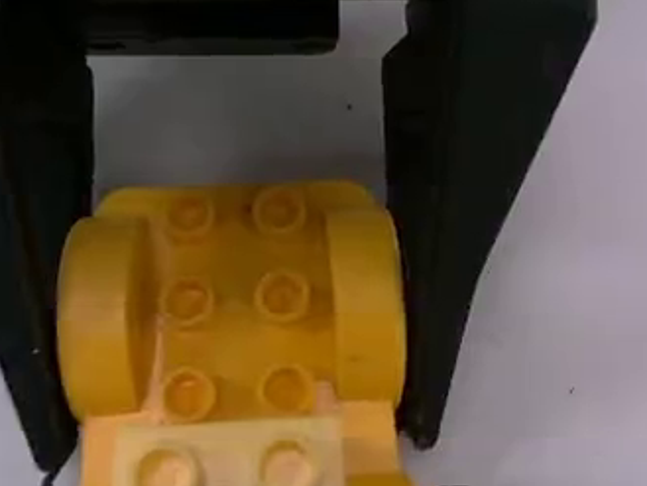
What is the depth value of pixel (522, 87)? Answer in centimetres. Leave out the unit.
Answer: 10.2
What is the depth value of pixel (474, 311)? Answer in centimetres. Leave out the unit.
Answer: 15.6
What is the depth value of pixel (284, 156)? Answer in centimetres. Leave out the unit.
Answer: 17.1
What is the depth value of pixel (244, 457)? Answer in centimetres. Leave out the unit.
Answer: 10.3
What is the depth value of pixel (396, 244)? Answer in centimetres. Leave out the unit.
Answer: 11.9
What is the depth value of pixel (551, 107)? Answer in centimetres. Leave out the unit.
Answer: 10.3
